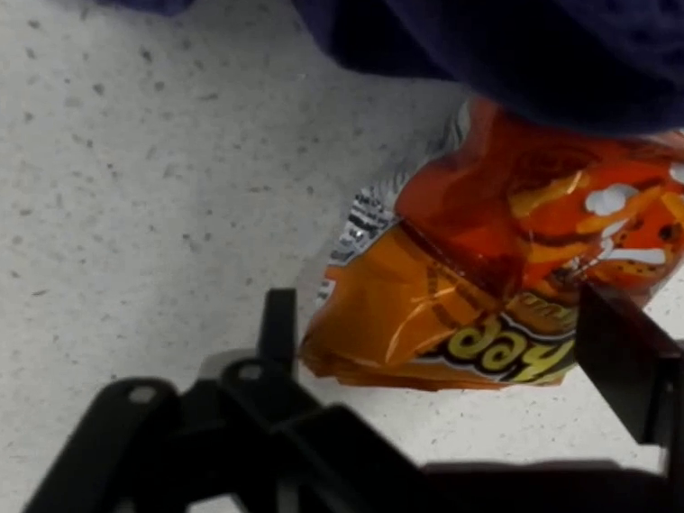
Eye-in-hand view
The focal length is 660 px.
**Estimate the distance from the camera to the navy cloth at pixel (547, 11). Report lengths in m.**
0.101 m

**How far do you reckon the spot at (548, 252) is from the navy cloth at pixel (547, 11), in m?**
0.064 m

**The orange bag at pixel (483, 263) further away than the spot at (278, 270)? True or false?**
false

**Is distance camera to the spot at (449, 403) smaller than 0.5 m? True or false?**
true

